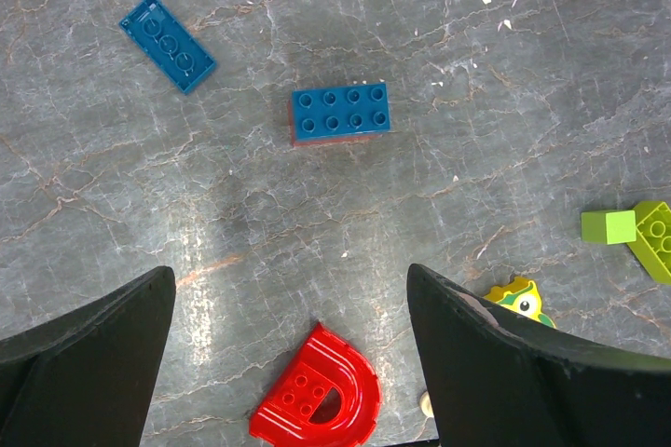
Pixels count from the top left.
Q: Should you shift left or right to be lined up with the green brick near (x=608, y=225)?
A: right
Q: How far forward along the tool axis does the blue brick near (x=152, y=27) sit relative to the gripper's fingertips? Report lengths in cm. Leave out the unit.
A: 20.2
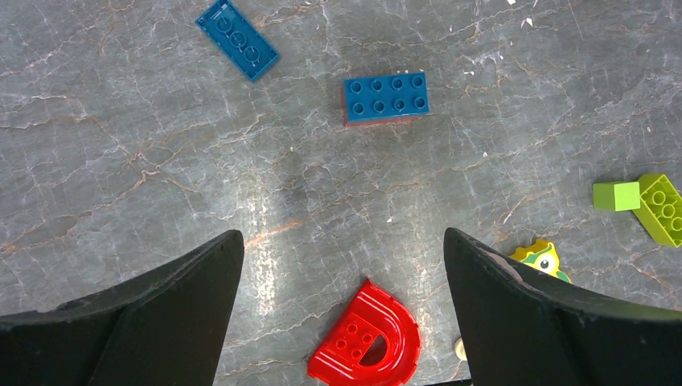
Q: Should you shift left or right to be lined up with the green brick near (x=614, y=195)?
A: right
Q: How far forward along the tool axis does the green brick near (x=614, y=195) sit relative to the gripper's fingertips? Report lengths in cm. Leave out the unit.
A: 11.2
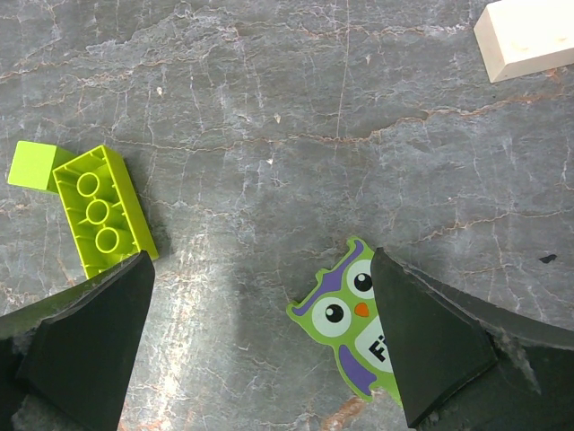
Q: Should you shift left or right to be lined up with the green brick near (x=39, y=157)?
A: left
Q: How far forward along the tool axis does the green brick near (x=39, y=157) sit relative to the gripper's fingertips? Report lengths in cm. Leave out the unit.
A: 7.2
